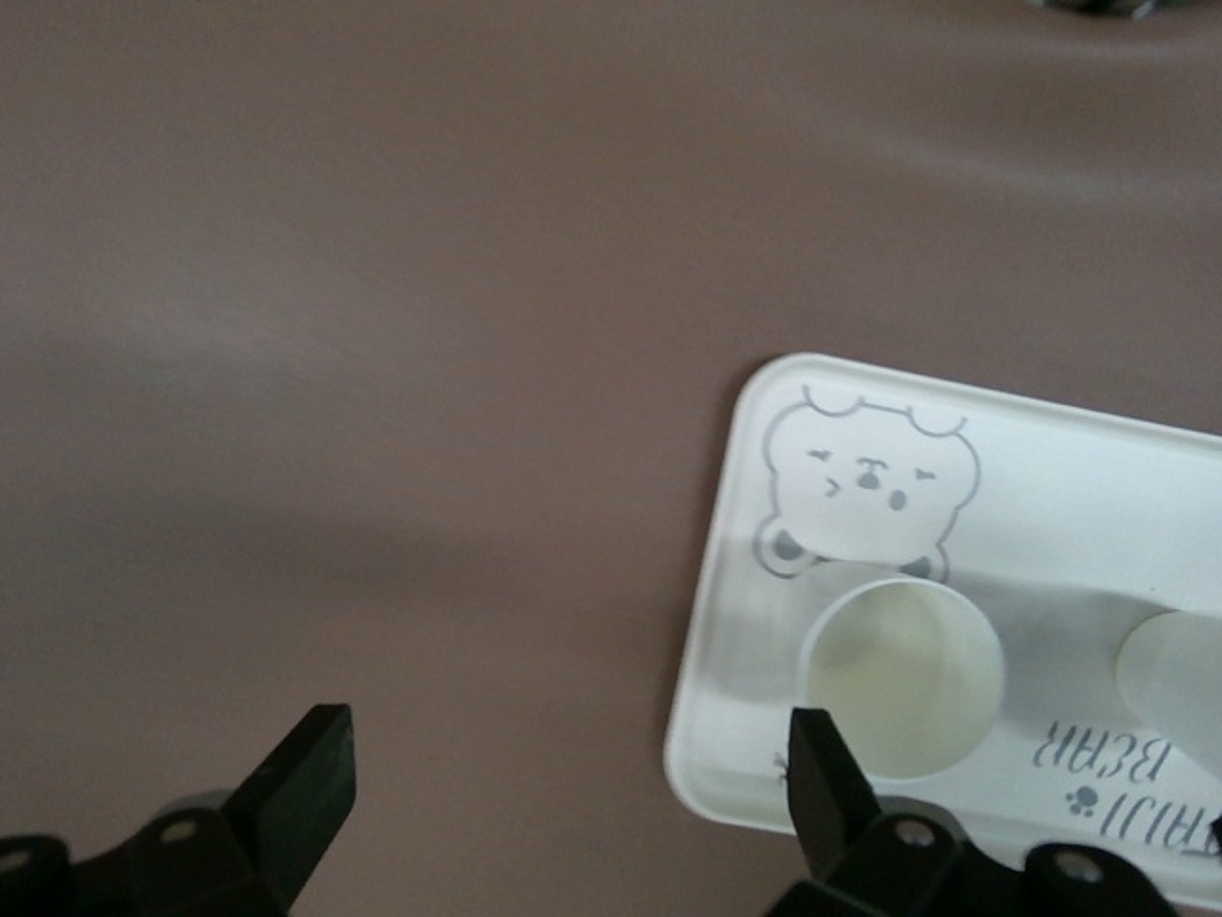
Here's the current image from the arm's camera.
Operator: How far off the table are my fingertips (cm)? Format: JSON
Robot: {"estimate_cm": 18.2}
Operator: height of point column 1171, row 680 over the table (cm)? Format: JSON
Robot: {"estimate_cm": 2.9}
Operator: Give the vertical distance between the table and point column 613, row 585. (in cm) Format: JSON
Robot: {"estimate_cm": 0.0}
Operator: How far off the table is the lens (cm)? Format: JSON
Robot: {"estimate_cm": 34.3}
